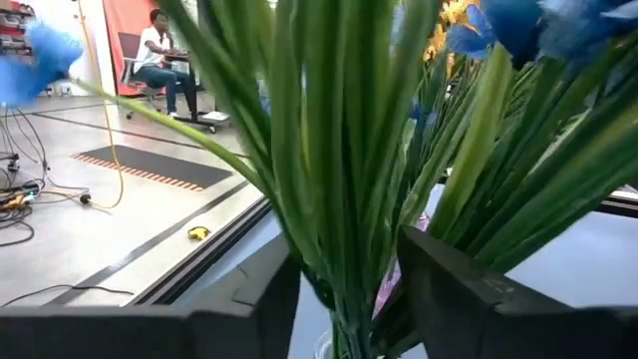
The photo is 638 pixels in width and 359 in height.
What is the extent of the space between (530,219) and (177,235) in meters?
2.092

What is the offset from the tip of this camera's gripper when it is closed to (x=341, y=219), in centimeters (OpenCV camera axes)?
(-0.5, -0.9, -2.5)

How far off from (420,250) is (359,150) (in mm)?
31

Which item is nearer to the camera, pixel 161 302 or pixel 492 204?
pixel 492 204

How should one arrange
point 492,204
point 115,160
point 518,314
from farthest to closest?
1. point 115,160
2. point 492,204
3. point 518,314

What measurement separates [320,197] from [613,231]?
0.664m

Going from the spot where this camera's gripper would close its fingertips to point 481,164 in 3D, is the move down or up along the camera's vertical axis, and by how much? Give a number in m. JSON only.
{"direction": "up", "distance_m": 0.025}

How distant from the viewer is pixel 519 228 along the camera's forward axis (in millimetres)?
95

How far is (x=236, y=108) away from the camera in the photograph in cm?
7.6

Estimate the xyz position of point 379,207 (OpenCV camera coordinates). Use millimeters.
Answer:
(15, 7, 87)

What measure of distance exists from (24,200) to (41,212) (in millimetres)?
204

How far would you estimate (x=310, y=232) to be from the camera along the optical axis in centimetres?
8.6

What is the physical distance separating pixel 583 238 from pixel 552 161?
1.772 feet

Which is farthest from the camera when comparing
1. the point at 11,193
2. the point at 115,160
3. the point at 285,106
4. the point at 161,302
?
the point at 115,160

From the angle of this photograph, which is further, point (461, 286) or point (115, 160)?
point (115, 160)

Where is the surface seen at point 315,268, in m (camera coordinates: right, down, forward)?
(-0.002, 0.024, 0.091)

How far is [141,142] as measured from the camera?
351.8 centimetres

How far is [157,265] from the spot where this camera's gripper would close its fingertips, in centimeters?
184.2

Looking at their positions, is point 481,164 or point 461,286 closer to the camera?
point 461,286

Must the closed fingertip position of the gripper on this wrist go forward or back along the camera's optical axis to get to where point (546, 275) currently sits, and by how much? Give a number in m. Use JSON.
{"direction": "forward", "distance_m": 0.292}

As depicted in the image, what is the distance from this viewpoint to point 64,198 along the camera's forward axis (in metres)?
2.245

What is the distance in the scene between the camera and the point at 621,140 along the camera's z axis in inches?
3.24

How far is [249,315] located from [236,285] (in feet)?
0.050

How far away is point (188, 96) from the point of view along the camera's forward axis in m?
4.100

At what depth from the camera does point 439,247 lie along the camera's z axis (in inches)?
3.38

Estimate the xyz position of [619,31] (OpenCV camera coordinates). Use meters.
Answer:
(0.070, -0.036, 0.076)

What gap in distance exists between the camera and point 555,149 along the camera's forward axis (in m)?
0.091
